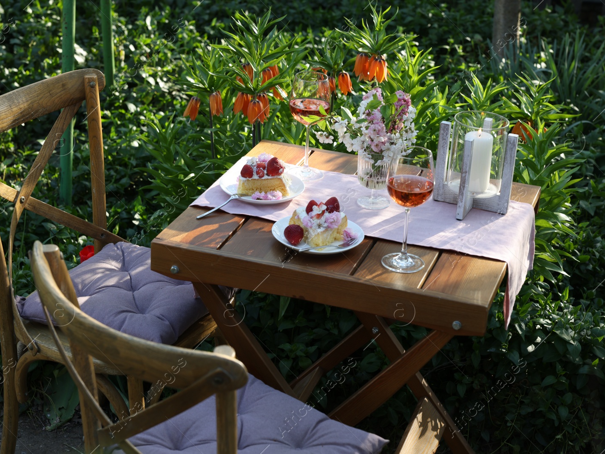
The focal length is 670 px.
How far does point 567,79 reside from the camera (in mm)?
3870

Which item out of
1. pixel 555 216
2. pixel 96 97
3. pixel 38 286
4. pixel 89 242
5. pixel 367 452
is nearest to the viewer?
pixel 38 286

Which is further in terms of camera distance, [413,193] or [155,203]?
[155,203]

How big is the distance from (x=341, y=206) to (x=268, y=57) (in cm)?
124

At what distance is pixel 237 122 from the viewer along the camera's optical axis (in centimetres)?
307

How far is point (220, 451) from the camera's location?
108 cm

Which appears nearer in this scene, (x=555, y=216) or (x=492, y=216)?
(x=492, y=216)

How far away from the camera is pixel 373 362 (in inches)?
96.5

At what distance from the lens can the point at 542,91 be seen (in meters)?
2.80

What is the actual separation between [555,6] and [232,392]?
18.4ft

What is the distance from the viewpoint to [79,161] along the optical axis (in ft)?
12.2

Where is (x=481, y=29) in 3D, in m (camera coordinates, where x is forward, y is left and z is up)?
(5.13, -1.37, 1.52)

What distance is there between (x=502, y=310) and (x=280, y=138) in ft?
3.89

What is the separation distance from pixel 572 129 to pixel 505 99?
1246 millimetres

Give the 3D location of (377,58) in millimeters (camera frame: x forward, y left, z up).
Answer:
(2522, -283, 632)

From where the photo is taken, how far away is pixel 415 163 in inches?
64.4

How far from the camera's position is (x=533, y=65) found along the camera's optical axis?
3.91 m

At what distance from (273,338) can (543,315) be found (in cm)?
99

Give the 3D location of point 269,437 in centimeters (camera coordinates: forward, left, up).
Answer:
(157, 8, -49)

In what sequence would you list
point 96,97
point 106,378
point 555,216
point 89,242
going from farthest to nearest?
point 89,242 → point 555,216 → point 96,97 → point 106,378

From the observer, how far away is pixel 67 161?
3.30 metres

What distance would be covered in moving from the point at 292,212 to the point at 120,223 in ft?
5.42

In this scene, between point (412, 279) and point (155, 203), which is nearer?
point (412, 279)
